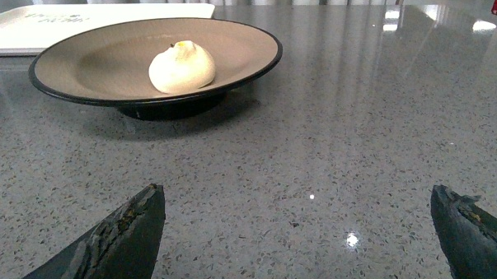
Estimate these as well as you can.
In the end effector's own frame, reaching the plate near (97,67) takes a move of 18 centimeters to the left, 5 centimeters down and 24 centimeters forward.
